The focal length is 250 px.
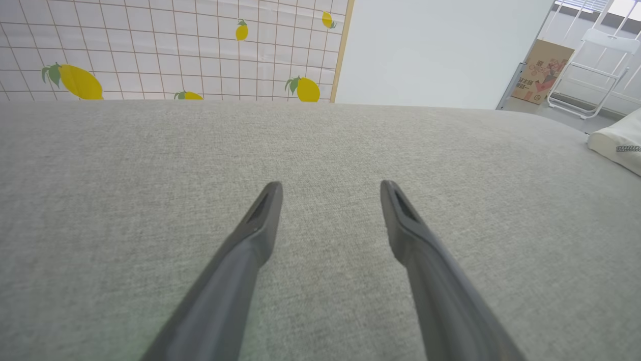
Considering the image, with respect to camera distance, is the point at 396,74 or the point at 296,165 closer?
the point at 296,165

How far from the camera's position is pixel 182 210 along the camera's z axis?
0.13 metres

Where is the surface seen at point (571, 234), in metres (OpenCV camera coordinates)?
(0.170, 0.037, 0.162)

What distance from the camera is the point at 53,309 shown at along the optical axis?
8.3 cm

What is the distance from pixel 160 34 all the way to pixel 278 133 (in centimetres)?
60.0

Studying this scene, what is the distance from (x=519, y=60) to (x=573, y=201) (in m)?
1.50

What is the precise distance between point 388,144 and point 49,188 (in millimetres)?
230

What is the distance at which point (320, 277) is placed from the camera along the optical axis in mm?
111

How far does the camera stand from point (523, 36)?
116.1cm

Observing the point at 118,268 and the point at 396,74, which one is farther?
the point at 396,74

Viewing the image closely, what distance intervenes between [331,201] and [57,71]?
794 mm

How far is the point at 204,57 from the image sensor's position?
64.3 centimetres

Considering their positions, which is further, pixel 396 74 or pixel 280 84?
pixel 396 74

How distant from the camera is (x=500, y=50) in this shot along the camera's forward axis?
1.17 metres

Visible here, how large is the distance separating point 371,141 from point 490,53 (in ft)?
4.41

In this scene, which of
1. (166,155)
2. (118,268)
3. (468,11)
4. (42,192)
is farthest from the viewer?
(468,11)

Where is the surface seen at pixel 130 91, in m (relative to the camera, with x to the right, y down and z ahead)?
(-0.497, -0.232, 0.633)

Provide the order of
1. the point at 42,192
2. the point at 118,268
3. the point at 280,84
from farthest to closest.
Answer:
the point at 280,84 > the point at 42,192 > the point at 118,268

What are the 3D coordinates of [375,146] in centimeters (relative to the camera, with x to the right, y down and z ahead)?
(4.8, -3.0, 21.7)

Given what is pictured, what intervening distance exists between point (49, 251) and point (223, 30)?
680 mm

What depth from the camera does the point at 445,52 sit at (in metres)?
1.06

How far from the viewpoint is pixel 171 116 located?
20.8cm

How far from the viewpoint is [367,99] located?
107.3 cm
